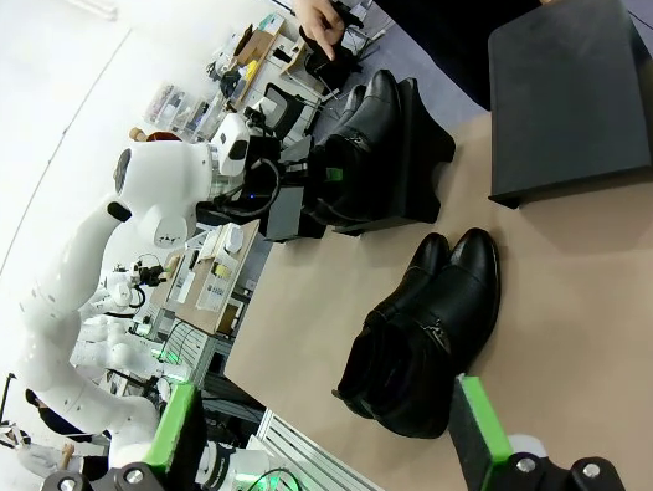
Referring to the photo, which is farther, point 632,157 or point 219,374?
point 219,374

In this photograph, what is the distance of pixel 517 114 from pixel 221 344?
6.141 ft

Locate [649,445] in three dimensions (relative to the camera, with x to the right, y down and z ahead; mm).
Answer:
(273, 161, 279)

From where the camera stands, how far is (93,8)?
4.94m

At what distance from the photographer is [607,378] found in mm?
347

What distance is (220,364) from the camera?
2.20m

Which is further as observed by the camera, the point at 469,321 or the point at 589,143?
the point at 469,321

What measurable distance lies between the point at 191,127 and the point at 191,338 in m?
4.16

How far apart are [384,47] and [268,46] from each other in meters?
1.35

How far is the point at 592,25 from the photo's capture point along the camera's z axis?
39.7 centimetres

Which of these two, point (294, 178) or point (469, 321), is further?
point (294, 178)

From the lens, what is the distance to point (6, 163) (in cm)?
426.7

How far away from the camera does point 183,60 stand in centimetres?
578.5

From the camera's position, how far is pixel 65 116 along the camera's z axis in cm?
476.1

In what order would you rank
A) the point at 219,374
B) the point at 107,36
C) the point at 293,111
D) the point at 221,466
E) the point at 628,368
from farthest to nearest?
the point at 107,36 → the point at 293,111 → the point at 219,374 → the point at 221,466 → the point at 628,368

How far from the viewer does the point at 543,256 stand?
484 millimetres

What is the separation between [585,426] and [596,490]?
340 millimetres

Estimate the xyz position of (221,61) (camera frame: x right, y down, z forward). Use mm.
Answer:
(-1379, -2470, 5577)

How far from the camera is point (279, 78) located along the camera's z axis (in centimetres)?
436.9

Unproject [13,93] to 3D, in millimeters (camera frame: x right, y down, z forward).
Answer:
(-3792, -1915, 4341)

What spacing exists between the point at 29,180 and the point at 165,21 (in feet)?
8.91

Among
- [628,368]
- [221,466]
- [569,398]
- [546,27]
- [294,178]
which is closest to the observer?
[628,368]

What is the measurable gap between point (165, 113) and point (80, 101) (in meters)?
1.17
